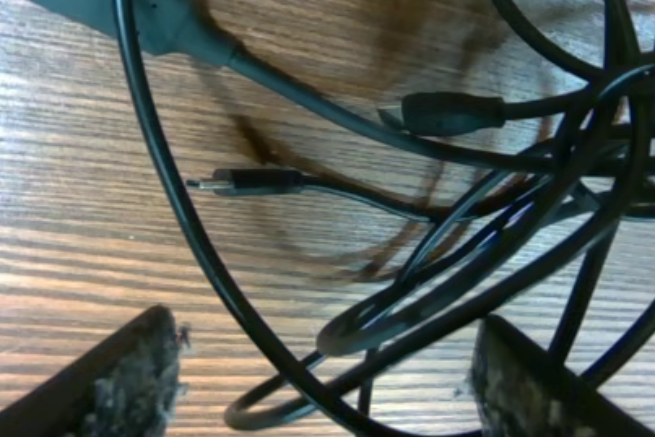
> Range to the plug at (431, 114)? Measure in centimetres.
12.8 cm
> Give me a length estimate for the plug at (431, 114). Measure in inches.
1.2 in
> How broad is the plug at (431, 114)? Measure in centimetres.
1.1 cm
